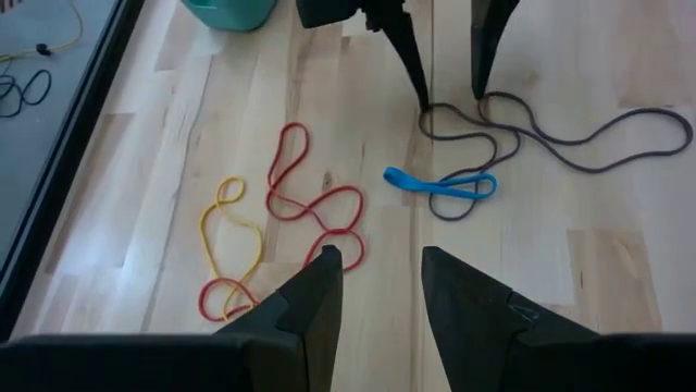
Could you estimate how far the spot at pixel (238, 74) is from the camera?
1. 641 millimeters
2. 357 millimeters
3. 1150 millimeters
2.
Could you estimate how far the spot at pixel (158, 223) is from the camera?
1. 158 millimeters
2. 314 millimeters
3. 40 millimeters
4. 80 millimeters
2.
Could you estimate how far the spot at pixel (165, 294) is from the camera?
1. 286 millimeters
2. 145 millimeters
1.
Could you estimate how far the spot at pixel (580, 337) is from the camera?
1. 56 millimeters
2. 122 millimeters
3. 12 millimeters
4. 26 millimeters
1.
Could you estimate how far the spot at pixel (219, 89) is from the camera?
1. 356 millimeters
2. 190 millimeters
1.
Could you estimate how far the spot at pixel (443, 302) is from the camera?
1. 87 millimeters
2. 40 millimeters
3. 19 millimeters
1.
